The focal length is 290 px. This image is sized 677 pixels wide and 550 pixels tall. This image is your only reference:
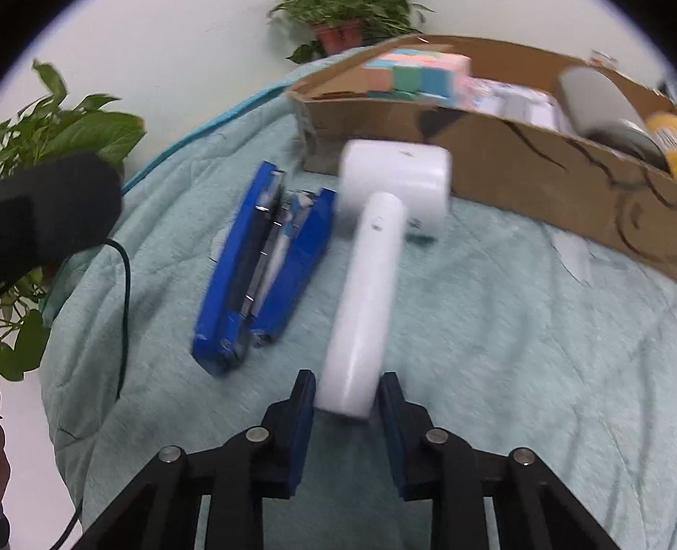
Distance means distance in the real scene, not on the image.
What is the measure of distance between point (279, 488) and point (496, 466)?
0.199ft

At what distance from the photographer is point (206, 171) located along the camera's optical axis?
33.1 cm

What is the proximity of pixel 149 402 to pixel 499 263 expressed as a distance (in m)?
0.237

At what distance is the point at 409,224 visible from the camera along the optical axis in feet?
0.515

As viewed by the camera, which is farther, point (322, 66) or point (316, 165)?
point (322, 66)

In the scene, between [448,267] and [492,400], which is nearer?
[492,400]

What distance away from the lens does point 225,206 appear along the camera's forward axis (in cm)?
26.1

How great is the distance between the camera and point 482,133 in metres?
0.141

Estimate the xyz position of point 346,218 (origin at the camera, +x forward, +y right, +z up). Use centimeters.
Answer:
(17.4, 0.5, 3.4)

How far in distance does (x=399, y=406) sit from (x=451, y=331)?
6.2cm

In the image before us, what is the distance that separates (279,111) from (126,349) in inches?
14.67

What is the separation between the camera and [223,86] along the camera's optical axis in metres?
0.635

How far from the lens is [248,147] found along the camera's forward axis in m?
0.349

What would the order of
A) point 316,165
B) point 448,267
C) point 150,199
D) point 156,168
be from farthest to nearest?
point 156,168, point 150,199, point 316,165, point 448,267

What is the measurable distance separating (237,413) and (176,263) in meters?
0.151

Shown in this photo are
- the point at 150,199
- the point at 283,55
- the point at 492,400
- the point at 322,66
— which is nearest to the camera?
the point at 492,400

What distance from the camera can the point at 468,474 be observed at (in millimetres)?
55

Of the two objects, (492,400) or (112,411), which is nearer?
(492,400)

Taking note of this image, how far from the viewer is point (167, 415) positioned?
0.141m

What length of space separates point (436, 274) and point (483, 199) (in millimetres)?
68

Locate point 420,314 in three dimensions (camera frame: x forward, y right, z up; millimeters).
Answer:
(148, 43, -20)

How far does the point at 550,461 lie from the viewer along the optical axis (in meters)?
0.083

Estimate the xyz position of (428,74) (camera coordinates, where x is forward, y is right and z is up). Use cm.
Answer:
(14.2, 5.3, 12.4)
